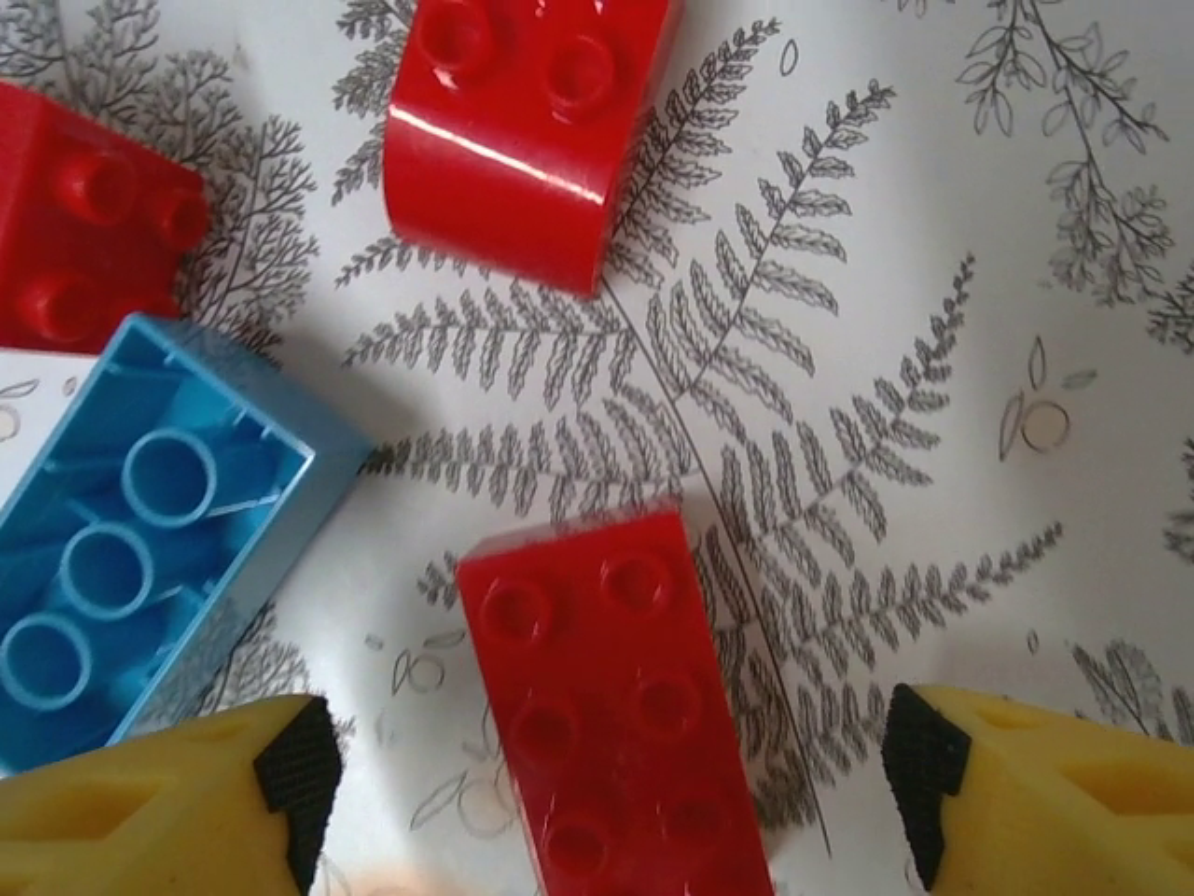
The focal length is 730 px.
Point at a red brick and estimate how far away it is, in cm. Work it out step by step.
Position in the image: (607, 710)
Edge pixels: (504, 754), (724, 698)
Size in pixels = sqrt((724 - 504)^2 + (754 - 698)^2) = 227 px
Physical size ≈ 3.1 cm
Depth = focal length * physical size / size in pixels = 730 * 3.1 / 227 = 10.0 cm
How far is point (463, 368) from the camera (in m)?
0.116
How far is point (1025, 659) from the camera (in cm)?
11.3
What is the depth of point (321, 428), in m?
0.105
